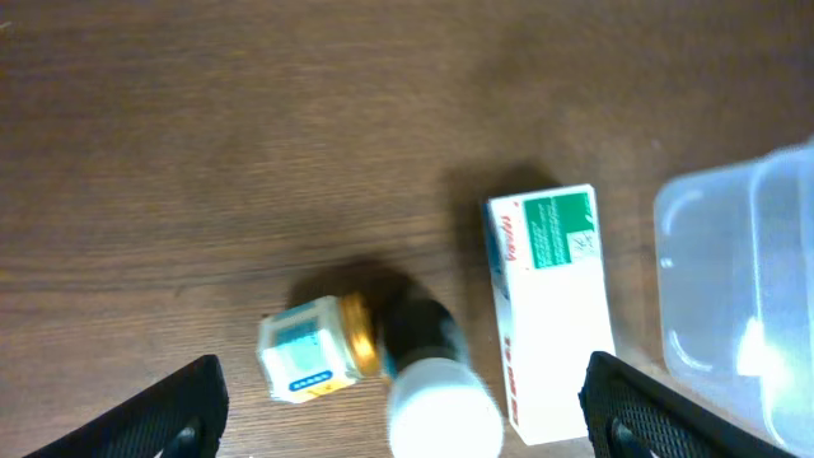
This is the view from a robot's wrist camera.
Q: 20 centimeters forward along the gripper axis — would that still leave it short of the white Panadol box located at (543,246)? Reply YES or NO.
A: NO.
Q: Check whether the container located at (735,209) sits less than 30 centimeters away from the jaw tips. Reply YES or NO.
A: YES.
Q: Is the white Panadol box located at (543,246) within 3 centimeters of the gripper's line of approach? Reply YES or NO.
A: NO.
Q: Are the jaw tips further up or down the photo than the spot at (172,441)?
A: Up.
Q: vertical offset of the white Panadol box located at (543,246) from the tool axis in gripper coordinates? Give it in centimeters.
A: Down by 2.1 centimeters.
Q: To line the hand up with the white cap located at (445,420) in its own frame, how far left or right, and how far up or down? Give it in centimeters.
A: Right by 1.1 centimeters / down by 2.1 centimeters.
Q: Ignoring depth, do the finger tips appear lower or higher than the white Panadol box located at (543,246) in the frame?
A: Lower.
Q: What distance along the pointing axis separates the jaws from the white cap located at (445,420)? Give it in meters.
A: 0.005 meters.
